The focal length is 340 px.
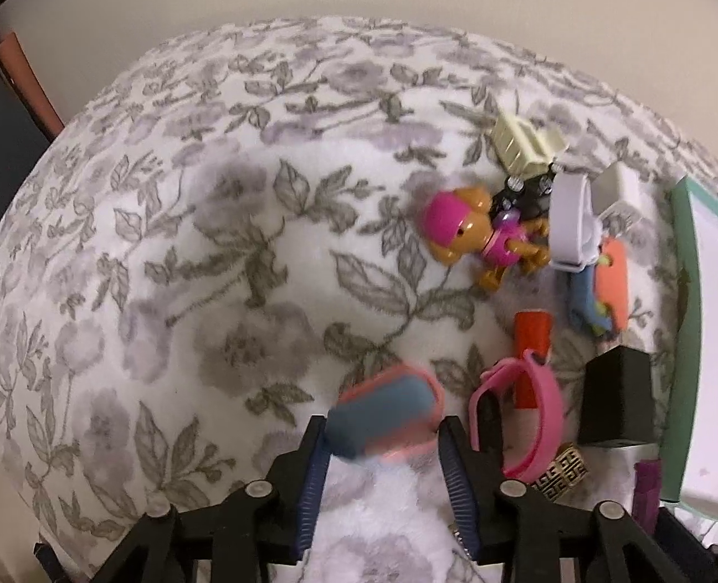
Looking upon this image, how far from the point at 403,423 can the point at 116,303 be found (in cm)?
22.8

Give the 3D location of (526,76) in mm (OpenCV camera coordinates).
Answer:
(182, -256, 300)

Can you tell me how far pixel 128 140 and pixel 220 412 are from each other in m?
0.34

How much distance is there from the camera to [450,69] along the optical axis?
301 mm

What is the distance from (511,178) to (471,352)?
0.11 metres

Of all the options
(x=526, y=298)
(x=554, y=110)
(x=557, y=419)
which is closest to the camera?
(x=557, y=419)

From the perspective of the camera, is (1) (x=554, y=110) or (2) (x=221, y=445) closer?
(2) (x=221, y=445)

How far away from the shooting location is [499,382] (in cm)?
15.6

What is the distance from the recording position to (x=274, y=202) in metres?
0.23

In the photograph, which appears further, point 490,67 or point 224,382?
point 490,67

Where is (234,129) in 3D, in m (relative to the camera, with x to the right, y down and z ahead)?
(-0.115, -0.153, 0.276)

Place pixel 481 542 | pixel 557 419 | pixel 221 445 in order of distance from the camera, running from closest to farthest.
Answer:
1. pixel 481 542
2. pixel 557 419
3. pixel 221 445

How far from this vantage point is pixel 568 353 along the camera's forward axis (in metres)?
0.17

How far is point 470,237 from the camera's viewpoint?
17.8 cm

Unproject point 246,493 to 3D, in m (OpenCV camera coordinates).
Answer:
(-0.028, 0.047, 0.068)

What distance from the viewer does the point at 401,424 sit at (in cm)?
9.5

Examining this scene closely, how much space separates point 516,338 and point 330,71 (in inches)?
12.54

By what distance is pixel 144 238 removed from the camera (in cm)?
23.0

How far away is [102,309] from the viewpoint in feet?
0.68

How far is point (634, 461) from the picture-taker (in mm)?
140

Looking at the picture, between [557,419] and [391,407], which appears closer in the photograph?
[391,407]

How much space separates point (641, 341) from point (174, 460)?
31.1 cm

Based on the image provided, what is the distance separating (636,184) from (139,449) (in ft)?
1.27
